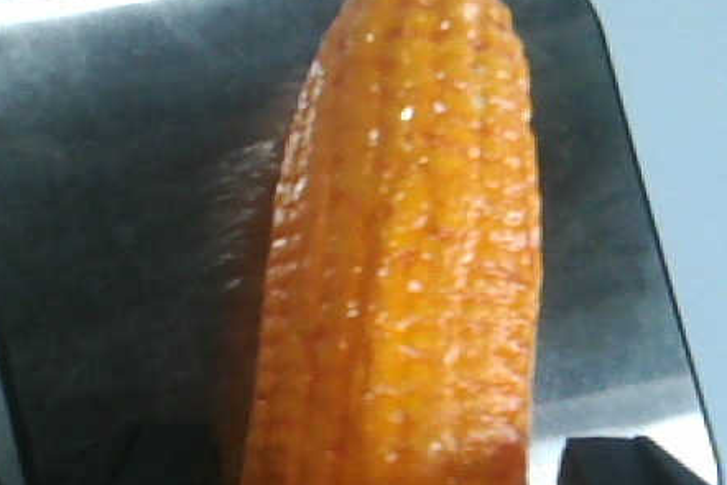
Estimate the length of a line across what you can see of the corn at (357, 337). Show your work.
True span: about 4.0 cm
Edge pixels: (261, 333), (532, 345)
Span in pixels = sqrt((532 - 261)^2 + (345 - 333)^2) = 271 px
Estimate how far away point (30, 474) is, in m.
0.129
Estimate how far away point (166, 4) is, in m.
0.147
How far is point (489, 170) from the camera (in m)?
0.119
